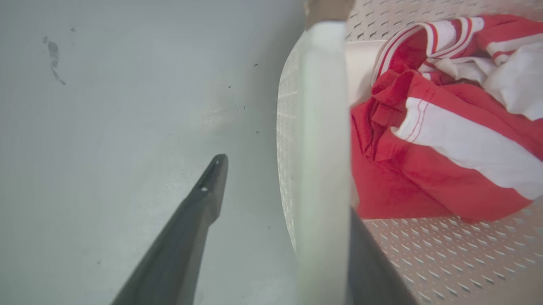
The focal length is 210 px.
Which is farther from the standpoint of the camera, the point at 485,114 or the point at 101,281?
the point at 101,281

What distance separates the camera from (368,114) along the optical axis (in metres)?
0.226

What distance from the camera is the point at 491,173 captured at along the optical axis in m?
0.170

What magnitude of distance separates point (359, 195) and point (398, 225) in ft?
0.194

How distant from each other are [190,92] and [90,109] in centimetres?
11.7

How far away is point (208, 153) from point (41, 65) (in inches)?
8.36

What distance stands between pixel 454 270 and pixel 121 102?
1.242 feet

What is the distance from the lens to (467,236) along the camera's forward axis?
0.702 feet

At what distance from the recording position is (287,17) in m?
0.220

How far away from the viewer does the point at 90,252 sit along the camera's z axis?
0.778 ft

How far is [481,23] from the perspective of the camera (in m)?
0.169

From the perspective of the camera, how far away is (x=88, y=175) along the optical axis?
0.755 feet

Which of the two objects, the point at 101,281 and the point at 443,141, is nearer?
the point at 443,141

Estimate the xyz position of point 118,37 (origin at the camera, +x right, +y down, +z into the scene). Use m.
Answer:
(-0.164, -0.118, 0.217)

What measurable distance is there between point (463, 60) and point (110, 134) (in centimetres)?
36.8

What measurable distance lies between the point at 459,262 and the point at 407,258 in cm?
4.8

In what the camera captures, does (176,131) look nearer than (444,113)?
No

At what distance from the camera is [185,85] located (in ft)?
0.754

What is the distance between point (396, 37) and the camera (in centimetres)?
20.1

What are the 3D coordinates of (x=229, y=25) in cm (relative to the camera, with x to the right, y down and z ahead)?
(-4.4, -13.0, 22.2)

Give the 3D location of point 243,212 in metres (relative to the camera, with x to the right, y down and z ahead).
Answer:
(-0.029, 0.071, 0.220)
